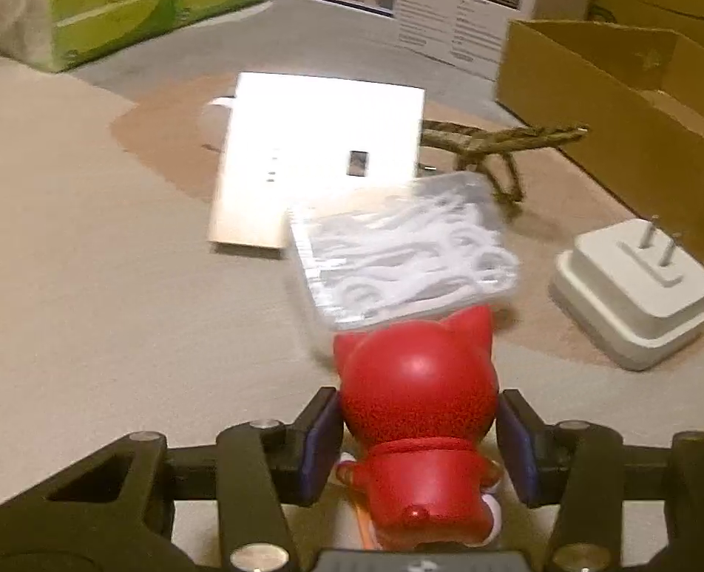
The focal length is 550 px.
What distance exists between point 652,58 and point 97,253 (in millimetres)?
467

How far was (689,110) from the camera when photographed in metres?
0.42

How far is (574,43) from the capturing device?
0.37 metres

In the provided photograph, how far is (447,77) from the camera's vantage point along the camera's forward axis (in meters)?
0.41

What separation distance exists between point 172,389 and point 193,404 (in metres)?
0.01

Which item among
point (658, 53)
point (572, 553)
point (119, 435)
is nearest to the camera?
point (572, 553)

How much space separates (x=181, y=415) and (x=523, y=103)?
0.30 meters

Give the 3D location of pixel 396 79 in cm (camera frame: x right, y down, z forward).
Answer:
(3.1, -15.9, 40.3)

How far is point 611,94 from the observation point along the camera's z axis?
27.5 cm

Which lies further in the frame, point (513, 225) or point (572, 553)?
point (513, 225)

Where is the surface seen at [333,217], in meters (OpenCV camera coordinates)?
(-0.007, -0.025, 0.204)

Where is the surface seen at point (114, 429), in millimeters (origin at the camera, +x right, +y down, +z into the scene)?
(-84, 50, 176)

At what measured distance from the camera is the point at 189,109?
34.6cm

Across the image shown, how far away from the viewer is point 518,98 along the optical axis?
35.8 centimetres

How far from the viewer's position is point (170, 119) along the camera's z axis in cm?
33.5

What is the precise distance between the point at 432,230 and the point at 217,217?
3.86 inches

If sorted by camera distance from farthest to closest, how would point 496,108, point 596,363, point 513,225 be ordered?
point 496,108 → point 513,225 → point 596,363

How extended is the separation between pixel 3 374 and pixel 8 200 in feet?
0.42

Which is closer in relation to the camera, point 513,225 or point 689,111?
point 513,225

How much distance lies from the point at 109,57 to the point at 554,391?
17.19 inches

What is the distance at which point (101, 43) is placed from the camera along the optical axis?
0.41 m

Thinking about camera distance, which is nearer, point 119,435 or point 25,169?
point 119,435

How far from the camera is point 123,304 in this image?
219 mm
